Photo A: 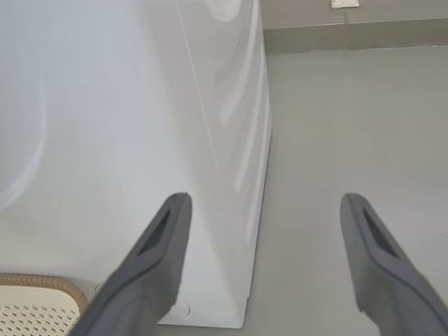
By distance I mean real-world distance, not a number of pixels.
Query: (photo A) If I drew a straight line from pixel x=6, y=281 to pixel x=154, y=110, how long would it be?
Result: 0.327 meters
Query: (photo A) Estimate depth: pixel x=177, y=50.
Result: 0.255 meters
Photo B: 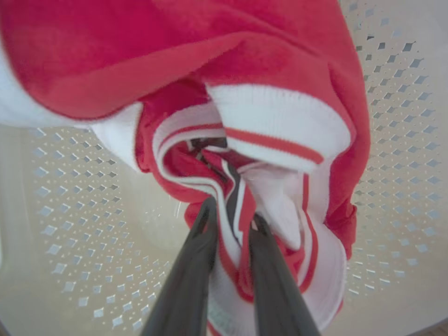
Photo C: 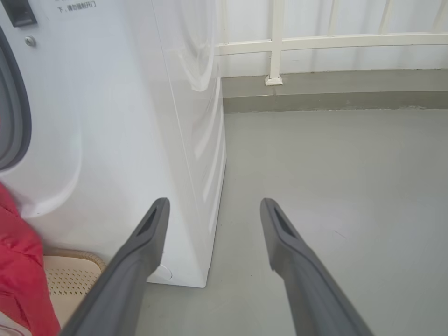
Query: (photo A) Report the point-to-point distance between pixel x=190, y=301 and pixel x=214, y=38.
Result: 0.287 meters
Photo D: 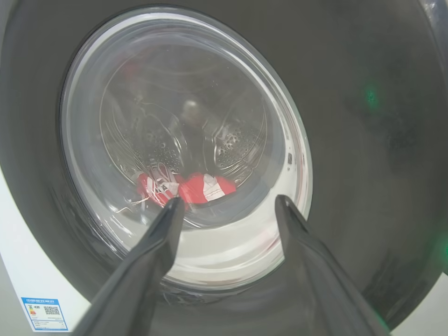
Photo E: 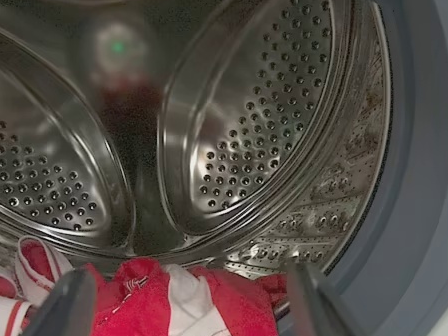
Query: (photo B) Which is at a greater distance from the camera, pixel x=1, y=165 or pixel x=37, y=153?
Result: pixel x=37, y=153
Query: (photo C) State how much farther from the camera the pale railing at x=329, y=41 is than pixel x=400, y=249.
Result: 0.544 meters
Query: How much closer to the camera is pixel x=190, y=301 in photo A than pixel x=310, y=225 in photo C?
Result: 0.143 meters
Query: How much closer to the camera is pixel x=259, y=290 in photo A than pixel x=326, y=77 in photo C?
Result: 0.607 meters
